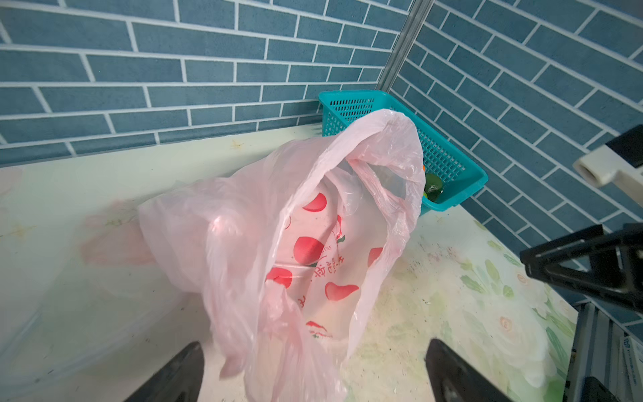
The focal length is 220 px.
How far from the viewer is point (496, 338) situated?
1.279 ft

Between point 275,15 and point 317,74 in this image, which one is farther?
point 317,74

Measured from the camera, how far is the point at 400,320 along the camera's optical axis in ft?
1.172

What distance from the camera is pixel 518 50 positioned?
1.600 feet

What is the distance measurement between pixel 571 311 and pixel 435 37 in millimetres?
687

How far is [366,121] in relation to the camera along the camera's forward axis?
230 millimetres

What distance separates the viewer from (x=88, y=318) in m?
0.245

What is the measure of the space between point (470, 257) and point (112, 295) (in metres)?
0.623

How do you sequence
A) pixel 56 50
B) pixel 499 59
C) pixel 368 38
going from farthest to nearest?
pixel 368 38 > pixel 499 59 > pixel 56 50

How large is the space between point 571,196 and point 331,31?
63.2cm

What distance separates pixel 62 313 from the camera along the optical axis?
241 mm

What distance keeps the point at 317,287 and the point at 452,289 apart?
28.1 centimetres

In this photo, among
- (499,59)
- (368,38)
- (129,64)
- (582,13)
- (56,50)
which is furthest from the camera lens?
(368,38)

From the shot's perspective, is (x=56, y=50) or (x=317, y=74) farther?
(x=317, y=74)

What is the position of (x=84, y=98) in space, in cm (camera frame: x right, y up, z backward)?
(-34.3, 16.8, -33.8)

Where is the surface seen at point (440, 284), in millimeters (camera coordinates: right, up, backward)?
(238, -118, -425)

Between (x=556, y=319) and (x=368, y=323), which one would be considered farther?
(x=556, y=319)

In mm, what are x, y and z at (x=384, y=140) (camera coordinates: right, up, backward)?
(89, 90, -285)

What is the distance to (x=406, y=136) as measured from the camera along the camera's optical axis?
281mm

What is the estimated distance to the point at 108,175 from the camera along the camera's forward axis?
13.90 inches

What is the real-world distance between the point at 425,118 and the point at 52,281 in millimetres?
830

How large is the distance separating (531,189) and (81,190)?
88.6 cm

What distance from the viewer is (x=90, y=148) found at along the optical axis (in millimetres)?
384
